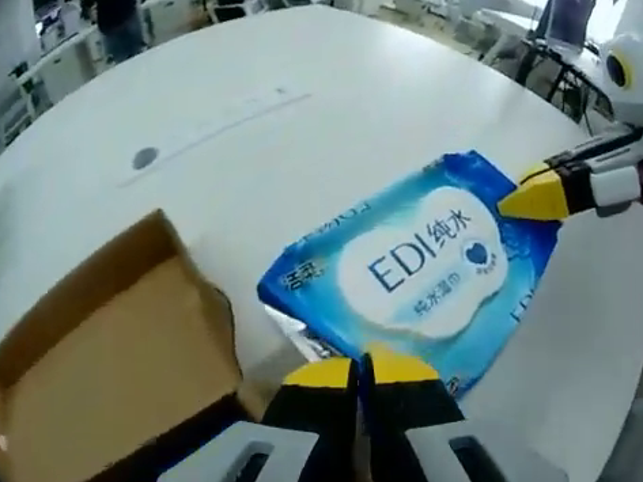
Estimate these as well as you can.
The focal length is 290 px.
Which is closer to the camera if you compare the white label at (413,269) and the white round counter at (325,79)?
The nearer one is the white label.

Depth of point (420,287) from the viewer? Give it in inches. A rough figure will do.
5 in.

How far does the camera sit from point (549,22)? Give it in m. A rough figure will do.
About 0.35 m.

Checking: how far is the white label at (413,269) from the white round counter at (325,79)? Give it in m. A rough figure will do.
Roughly 0.37 m.

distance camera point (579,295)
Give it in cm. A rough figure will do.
20 cm, roughly.

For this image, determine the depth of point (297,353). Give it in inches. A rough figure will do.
It's roughly 7 in from the lens.

